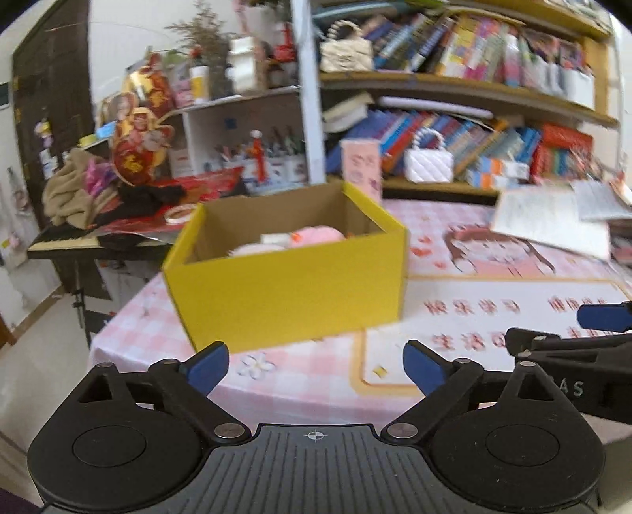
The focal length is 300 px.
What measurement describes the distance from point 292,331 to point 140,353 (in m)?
0.20

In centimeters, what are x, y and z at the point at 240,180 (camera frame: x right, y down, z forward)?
(-21.8, -26.1, 78.7)

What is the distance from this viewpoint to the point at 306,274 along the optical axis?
28.0 cm

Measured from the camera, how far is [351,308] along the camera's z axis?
1.030ft

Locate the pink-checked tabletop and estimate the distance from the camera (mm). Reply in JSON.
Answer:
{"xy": [130, 336], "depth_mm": 343}

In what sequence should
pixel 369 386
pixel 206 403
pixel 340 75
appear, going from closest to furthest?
pixel 206 403
pixel 369 386
pixel 340 75

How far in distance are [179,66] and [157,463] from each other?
4.091 feet

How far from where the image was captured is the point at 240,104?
95.0cm

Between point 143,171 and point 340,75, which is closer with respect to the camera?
point 340,75

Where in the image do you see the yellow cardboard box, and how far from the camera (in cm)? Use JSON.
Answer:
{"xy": [284, 293], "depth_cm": 28.5}

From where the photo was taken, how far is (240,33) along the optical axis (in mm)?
708

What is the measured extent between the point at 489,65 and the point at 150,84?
1.00 metres

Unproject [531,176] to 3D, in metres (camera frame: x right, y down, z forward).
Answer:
(0.629, -0.284, 0.669)

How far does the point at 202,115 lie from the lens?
832 millimetres

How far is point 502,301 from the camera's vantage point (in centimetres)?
35.2

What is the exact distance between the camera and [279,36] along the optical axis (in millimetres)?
654

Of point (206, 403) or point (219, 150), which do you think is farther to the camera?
point (219, 150)

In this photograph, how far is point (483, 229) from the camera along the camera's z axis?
1.814 ft

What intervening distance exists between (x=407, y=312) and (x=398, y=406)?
13.9 cm
